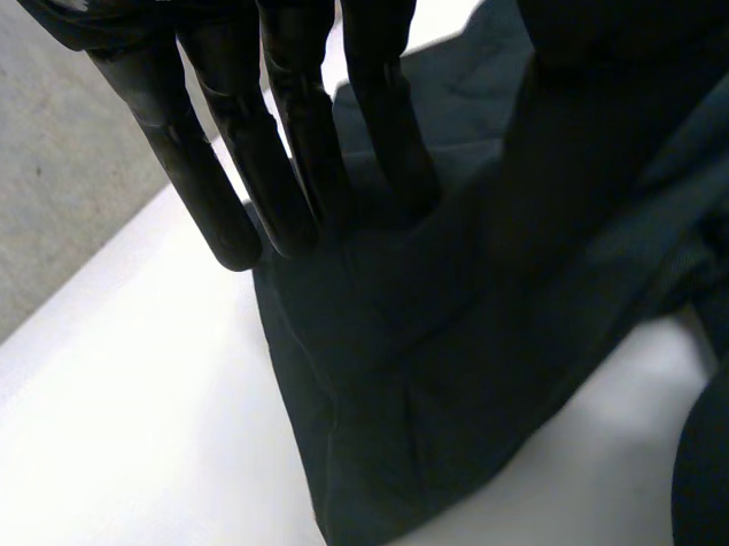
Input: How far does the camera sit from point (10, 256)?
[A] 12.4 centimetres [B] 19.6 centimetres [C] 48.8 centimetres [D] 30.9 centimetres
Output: [C] 48.8 centimetres
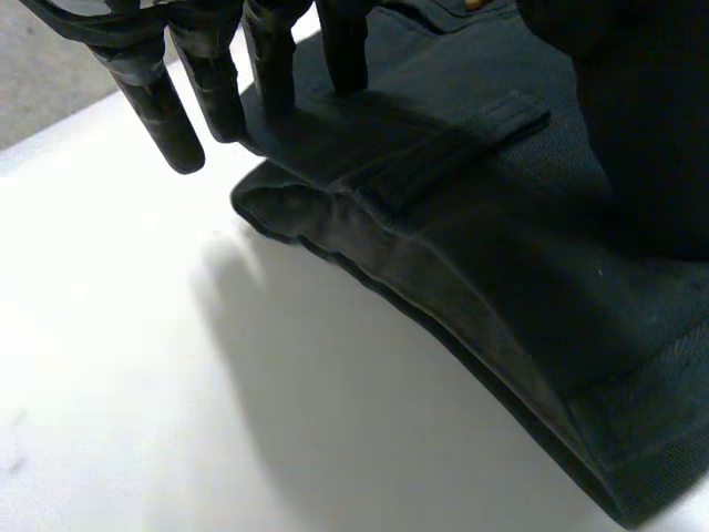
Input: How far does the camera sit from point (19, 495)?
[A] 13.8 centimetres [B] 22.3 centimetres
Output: [A] 13.8 centimetres
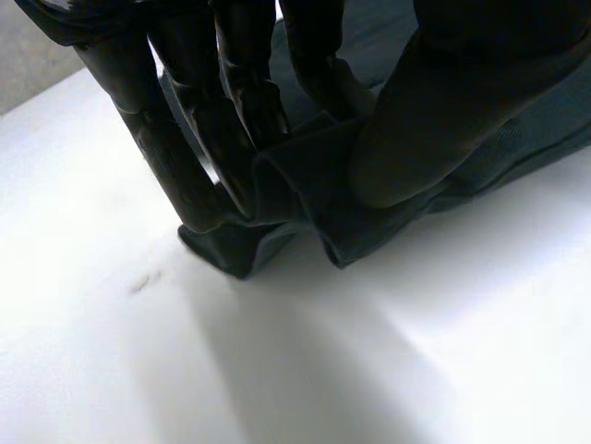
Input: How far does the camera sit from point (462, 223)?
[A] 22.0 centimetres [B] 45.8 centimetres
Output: [A] 22.0 centimetres
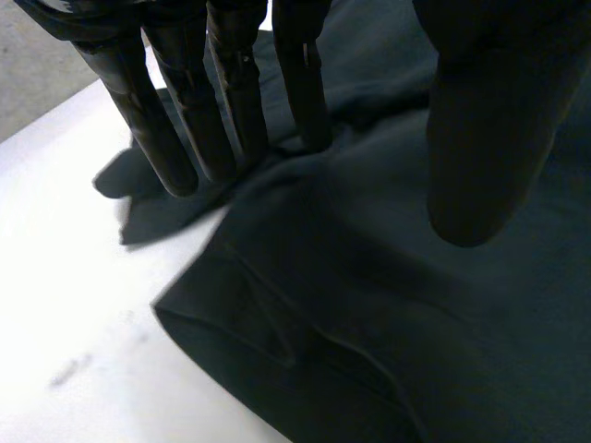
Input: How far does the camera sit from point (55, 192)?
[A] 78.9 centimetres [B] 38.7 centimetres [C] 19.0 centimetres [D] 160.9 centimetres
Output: [B] 38.7 centimetres
